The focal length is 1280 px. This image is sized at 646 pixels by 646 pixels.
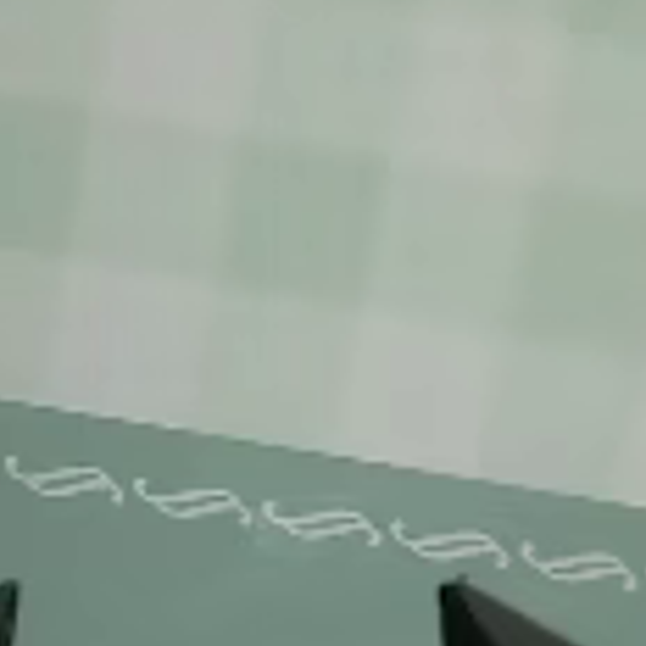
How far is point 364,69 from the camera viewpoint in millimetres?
343

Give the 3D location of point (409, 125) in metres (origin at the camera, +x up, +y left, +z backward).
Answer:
(0.053, -0.023, -0.345)

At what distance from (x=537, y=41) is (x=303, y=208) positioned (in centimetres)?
7.6

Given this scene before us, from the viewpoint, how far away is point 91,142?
1.109 feet

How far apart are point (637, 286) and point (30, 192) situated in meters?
0.164

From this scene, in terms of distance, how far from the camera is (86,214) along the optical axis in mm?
338

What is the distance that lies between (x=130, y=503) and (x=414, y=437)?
79 millimetres

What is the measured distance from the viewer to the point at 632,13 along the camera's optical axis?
349mm

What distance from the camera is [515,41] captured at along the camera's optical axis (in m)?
0.347

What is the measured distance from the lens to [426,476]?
348 millimetres

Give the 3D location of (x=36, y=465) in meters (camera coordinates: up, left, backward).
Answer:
(-0.038, 0.077, -0.339)

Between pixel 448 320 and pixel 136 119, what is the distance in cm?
9.9

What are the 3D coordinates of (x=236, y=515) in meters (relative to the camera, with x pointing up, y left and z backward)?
(-0.052, 0.023, -0.344)

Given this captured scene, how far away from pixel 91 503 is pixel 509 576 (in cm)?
11.5

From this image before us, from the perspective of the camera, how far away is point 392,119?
0.344 m

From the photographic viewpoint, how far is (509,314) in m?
0.348

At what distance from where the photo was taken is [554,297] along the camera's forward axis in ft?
1.143

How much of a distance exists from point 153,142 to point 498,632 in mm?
200
